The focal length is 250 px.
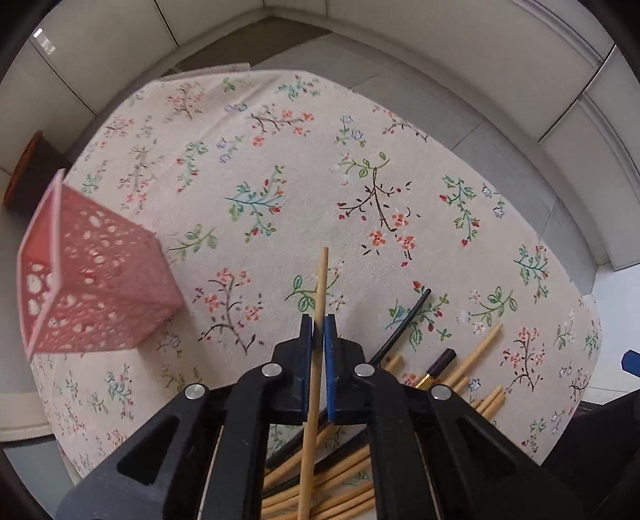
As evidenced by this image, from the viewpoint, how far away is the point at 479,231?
0.150 m

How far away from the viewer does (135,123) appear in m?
0.188

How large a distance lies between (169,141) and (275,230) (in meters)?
0.153

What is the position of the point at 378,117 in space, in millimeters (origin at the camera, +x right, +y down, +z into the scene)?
(48, -120, 175)

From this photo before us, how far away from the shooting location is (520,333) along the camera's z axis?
0.433ft

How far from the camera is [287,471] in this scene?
0.120 m

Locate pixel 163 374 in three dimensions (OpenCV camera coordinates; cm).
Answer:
(-11.6, 8.3, 14.1)

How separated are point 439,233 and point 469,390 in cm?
11.0

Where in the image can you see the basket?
(92, 288)

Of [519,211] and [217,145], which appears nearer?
[217,145]

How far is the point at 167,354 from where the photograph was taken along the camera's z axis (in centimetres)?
14.4

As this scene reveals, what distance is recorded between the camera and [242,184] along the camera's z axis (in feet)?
0.549

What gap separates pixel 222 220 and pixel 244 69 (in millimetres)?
328

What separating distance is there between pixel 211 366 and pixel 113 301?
78 millimetres

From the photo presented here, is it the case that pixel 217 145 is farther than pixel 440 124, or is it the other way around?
pixel 440 124

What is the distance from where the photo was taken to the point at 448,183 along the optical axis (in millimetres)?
160

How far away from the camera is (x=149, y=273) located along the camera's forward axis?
130mm

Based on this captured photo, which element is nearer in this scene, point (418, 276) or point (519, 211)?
point (418, 276)
